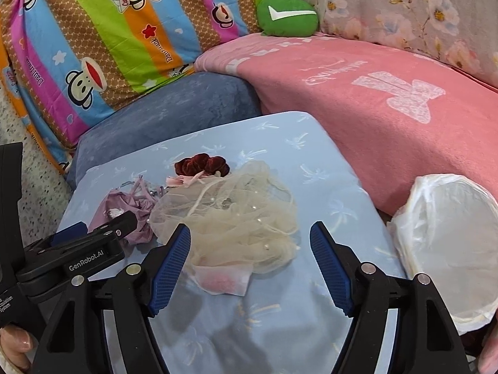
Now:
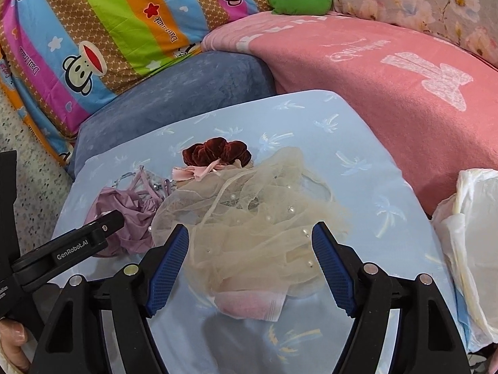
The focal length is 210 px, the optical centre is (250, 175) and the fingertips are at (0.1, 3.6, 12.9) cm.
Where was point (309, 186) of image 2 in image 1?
[274, 192]
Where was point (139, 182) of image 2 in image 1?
[138, 189]
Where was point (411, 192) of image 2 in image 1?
[366, 197]
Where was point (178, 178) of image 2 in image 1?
[170, 185]
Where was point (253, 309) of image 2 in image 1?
[225, 286]
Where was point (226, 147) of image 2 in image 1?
[209, 161]
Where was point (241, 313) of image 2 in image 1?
[215, 290]
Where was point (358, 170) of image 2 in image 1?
[318, 179]
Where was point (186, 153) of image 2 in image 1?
[177, 165]
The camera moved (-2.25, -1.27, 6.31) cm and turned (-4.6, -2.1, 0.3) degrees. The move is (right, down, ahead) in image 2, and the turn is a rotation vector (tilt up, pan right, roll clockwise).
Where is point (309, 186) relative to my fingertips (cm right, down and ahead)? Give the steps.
Match in image 1: (274, 192)
Lens distortion: small
Without the rotation = (274, 192) rotated by (4.6, 2.1, -0.3) degrees = (282, 175)
Disparity in x = 282 − 309 = -27 px
Pixels from centre = 282 − 250 = 32 px
Depth = (focal length × move right − pixels from centre × move ahead) ÷ disparity = (210 × (-2.25) − 32 × 6.31) ÷ (-27) = (-472.5 − 201.92) ÷ (-27) = -674.42 ÷ (-27) = 25.0 cm
Right of the camera ≈ 7.2 cm
Down from the camera ≈ 1.4 cm
Offset = (right, down, depth) − fingertips = (7.2, 1.4, 25.0) − (0.1, 3.6, 12.9) = (7.1, -2.2, 12.1) cm
Between the fingers? no
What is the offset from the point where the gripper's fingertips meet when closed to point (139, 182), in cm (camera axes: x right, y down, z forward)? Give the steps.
Match in image 1: (138, 189)
Lens distortion: too large to triangulate
Depth ≈ 30.8 cm
Right of the camera ≈ -18.0 cm
Down from the camera ≈ 1.1 cm
Offset = (right, down, depth) − fingertips = (-18.0, 1.1, 30.8) − (0.1, 3.6, 12.9) = (-18.1, -2.5, 17.9) cm
Between the fingers? no
